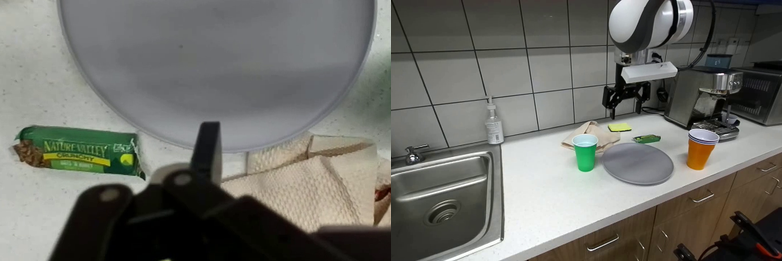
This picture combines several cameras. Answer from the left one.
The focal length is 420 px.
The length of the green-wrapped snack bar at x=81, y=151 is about 4.9 inches.
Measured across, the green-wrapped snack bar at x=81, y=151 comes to 1.7 inches.
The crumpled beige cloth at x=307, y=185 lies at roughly 16.2 inches from the camera.
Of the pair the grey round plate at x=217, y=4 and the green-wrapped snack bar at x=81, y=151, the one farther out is the green-wrapped snack bar.
